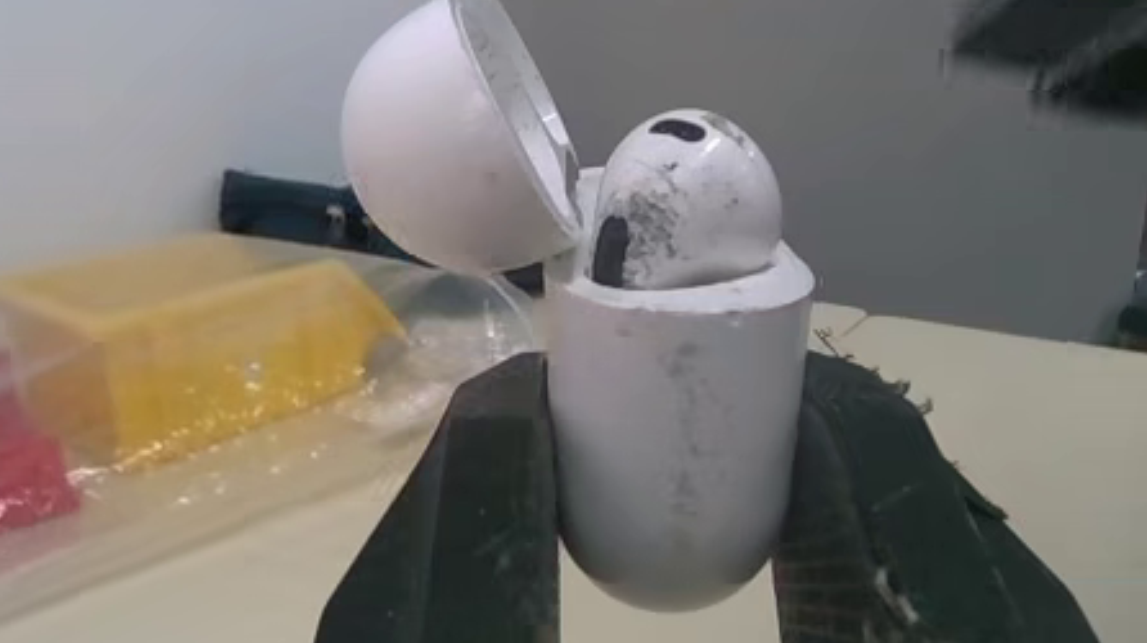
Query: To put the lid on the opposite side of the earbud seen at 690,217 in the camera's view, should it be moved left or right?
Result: Right
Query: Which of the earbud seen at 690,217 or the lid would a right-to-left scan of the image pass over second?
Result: The lid
